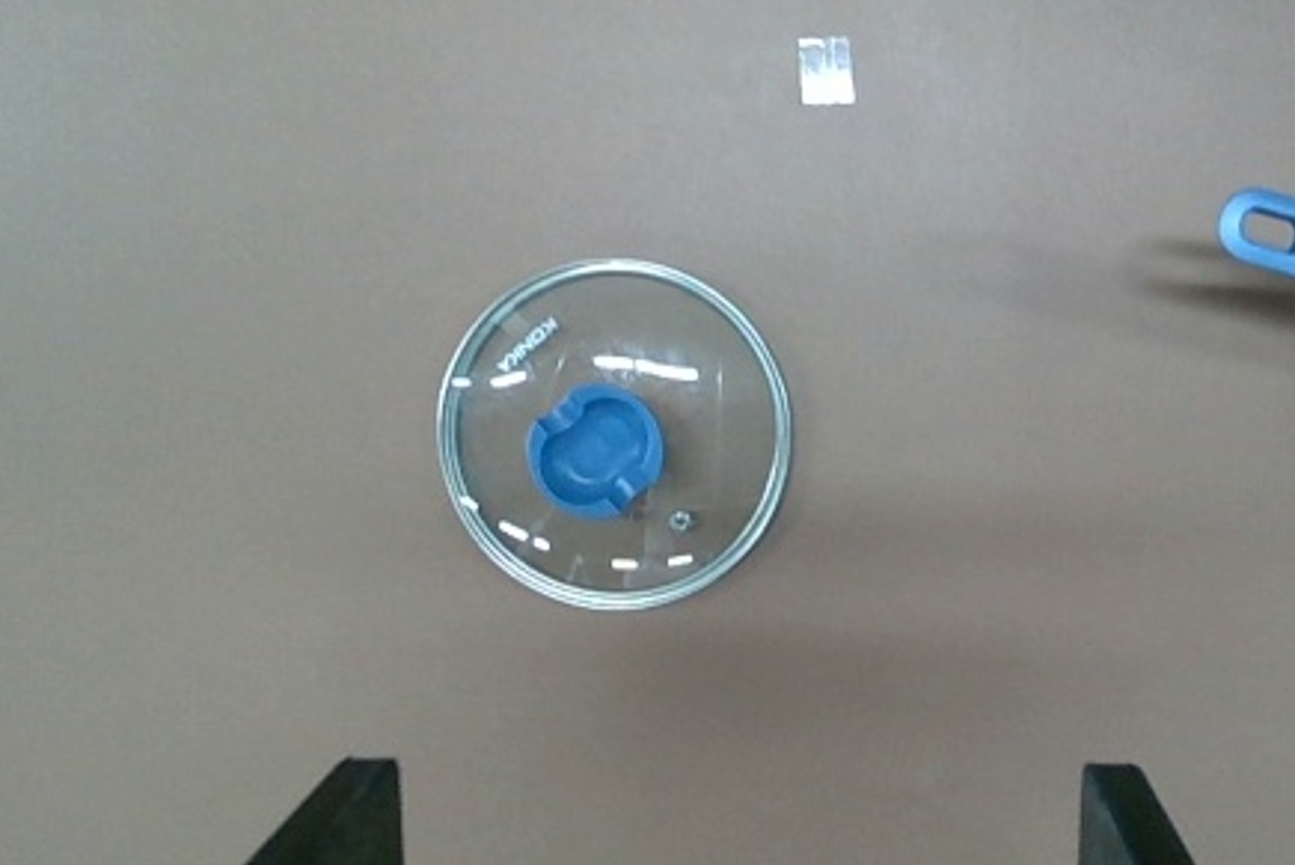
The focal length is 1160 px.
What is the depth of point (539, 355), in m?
0.563
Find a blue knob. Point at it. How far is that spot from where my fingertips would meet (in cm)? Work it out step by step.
Where the fingertips would meet: pixel (747, 784), depth: about 16.4 cm
Blue knob: pixel (595, 447), depth: about 52.1 cm
Forward = object depth - fingertip depth = 52.1 - 16.4 = 35.7 cm
Right of the fingertips: about -9.1 cm
Down from the fingertips: about -1.8 cm
Straight-line distance = sqrt(forward^2 + right^2 + down^2) = sqrt(35.7^2 + (-9.1)^2 + (-1.8)^2) = 36.9 cm
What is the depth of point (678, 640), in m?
0.574
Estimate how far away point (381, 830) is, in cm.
14.5
